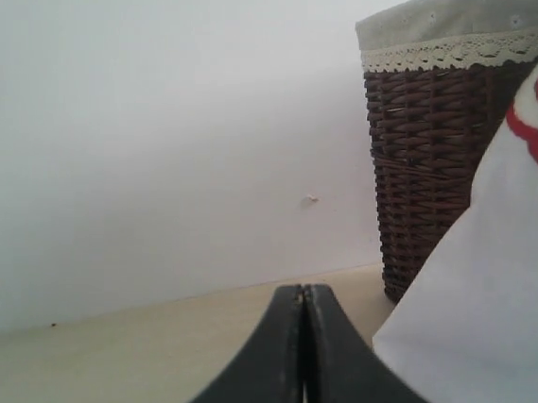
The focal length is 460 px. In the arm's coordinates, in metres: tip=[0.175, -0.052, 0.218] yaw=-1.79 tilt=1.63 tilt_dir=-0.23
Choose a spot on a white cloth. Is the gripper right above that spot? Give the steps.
White cloth: pixel (522, 312)
Spot straight below the gripper: below the image
Gap right in the image ≈ 0.123 m
Gap up in the image ≈ 0.137 m
Image right, in the arm's axes = (cos(yaw), sin(yaw)) = (cos(-1.79), sin(-1.79)) = (-0.217, -0.976)
Image up, in the arm's axes = (-sin(yaw), cos(yaw)) = (0.976, -0.217)
Move = gap right × image right + gap up × image up = 0.123 × (-0.217, -0.976) + 0.137 × (0.976, -0.217) = (0.107, -0.150) m
Goal = tip + move = (0.175, -0.052) + (0.107, -0.150) = (0.282, -0.202) m
Length of the move = √(0.107² + (-0.150)²) = 0.184 m
Lined up (within 0.02 m)? 0.184 ≥ 0.02, so no
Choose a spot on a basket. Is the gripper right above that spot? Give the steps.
Basket: pixel (442, 88)
Spot straight below the gripper: below the image
Gap right in the image ≈ 0.138 m
Gap up in the image ≈ 0.344 m
Image right, in the arm's axes = (cos(yaw), sin(yaw)) = (cos(-1.79), sin(-1.79)) = (-0.217, -0.976)
Image up, in the arm's axes = (-sin(yaw), cos(yaw)) = (0.976, -0.217)
Move = gap right × image right + gap up × image up = 0.138 × (-0.217, -0.976) + 0.344 × (0.976, -0.217) = (0.306, -0.209) m
Goal = tip + move = (0.175, -0.052) + (0.306, -0.209) = (0.481, -0.261) m
Length of the move = √(0.306² + (-0.209)²) = 0.371 m
Lined up (within 0.02 m)? 0.371 ≥ 0.02, so no
